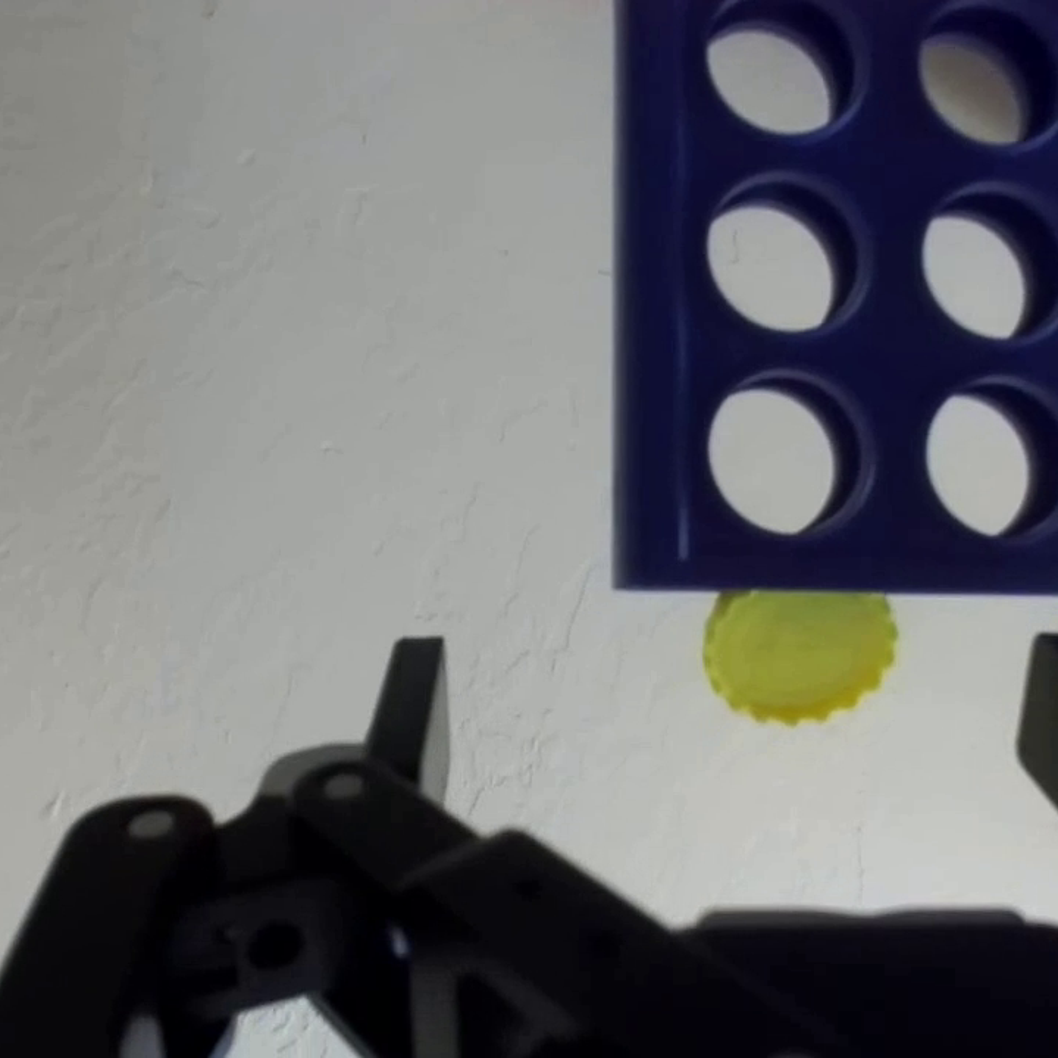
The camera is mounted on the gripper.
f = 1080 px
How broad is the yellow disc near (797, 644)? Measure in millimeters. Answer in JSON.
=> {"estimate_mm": 31}
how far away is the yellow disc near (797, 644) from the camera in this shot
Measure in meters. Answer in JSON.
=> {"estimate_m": 0.173}
